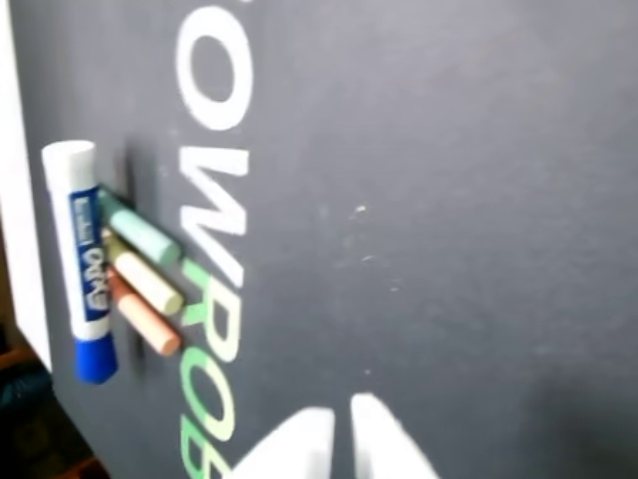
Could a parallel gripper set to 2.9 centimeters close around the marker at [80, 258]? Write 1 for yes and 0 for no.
1
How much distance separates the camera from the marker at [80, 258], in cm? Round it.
About 21 centimeters
